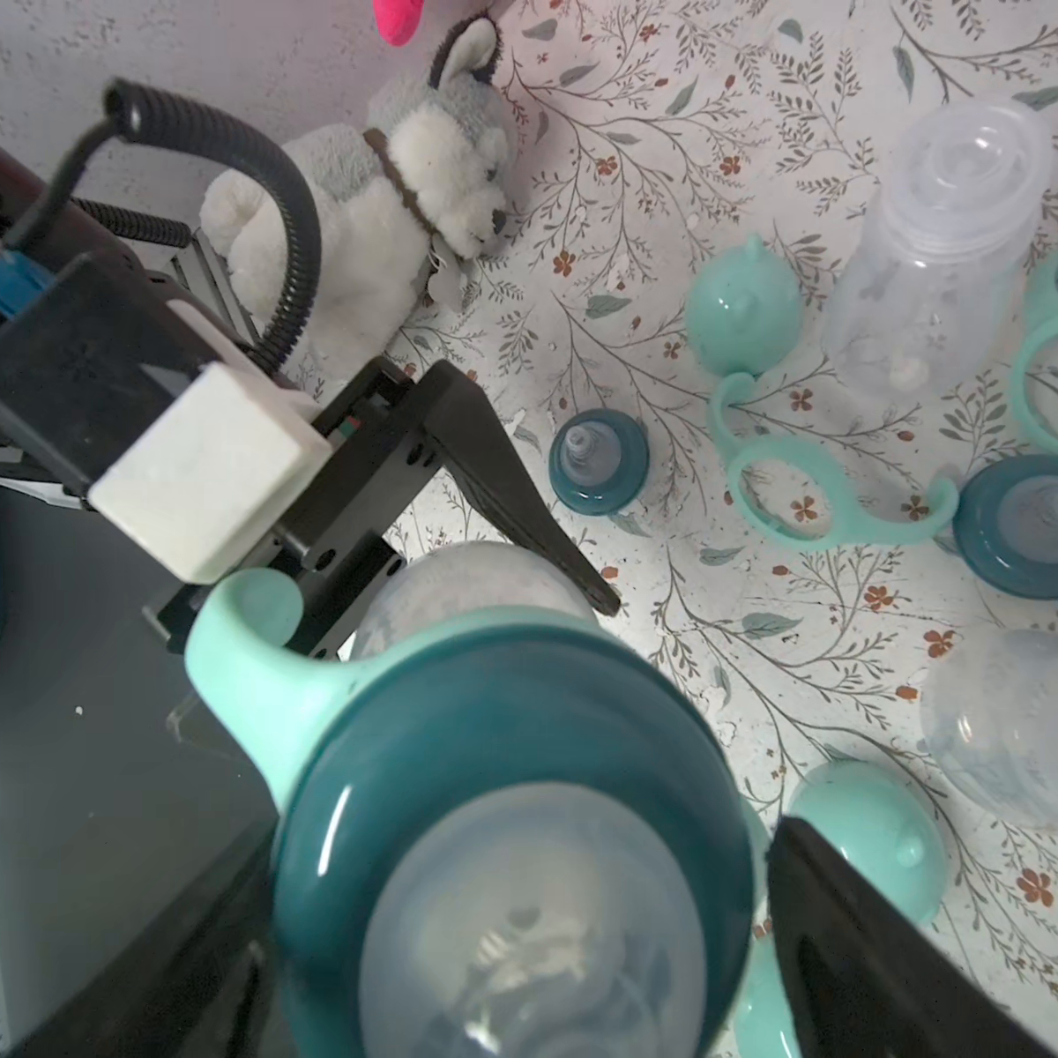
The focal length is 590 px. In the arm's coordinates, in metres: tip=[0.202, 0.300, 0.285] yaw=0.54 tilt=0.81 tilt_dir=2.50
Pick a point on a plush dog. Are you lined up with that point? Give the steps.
Plush dog: at (405, 182)
Spot straight below the gripper: (712, 743)
Gap right in the picture ~ -0.169 m
Gap up in the picture ~ 0.343 m
Picture right, in the arm's axes = (cos(yaw), sin(yaw)) = (cos(0.54), sin(0.54)) = (0.858, 0.514)
Picture up, in the arm's axes = (-sin(yaw), cos(yaw)) = (-0.514, 0.858)
Move = gap right * picture right + gap up * picture up = -0.169 * (0.858, 0.514) + 0.343 * (-0.514, 0.858) = (-0.321, 0.207) m
Goal = tip + move = (0.202, 0.300) + (-0.321, 0.207) = (-0.119, 0.507) m
Distance to move = sqrt((-0.321)**2 + 0.207**2) = 0.382 m
Lined up (within 0.02 m)? 0.382 >= 0.02, so no
